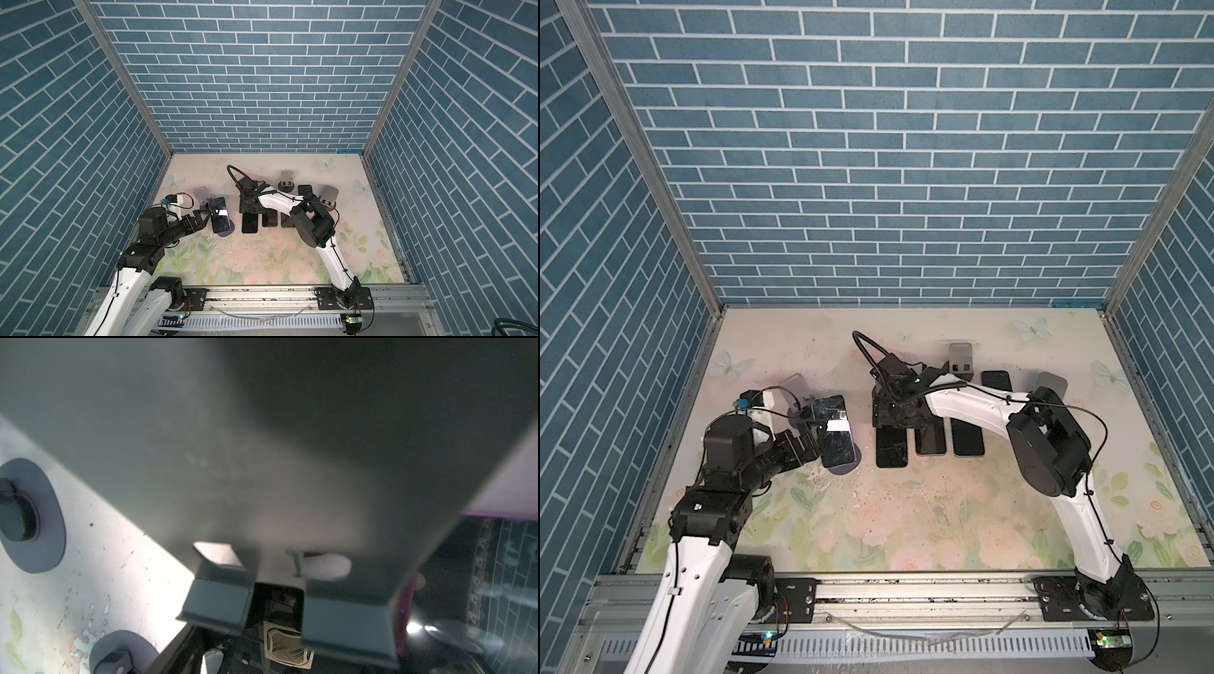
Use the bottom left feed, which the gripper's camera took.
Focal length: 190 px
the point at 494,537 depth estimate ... 70mm.
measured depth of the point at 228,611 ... 63mm.
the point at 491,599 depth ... 73mm.
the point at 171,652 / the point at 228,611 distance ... 20mm.
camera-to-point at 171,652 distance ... 59mm.
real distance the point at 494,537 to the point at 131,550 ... 185mm.
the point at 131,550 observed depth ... 126mm.
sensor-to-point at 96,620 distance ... 144mm.
